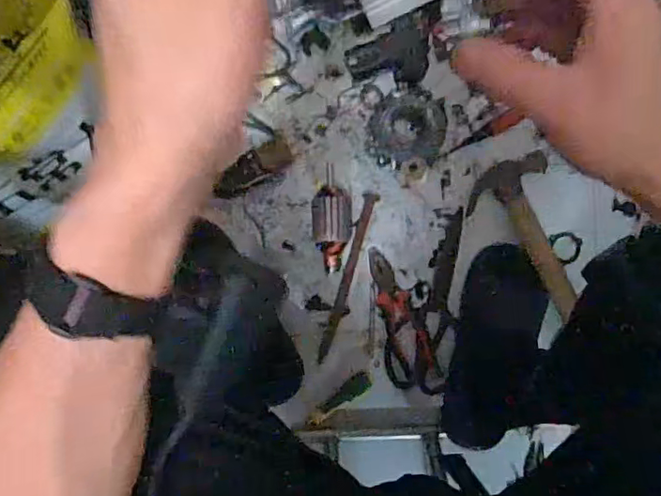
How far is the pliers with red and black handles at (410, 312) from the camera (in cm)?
78.7
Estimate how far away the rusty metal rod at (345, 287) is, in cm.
78.5
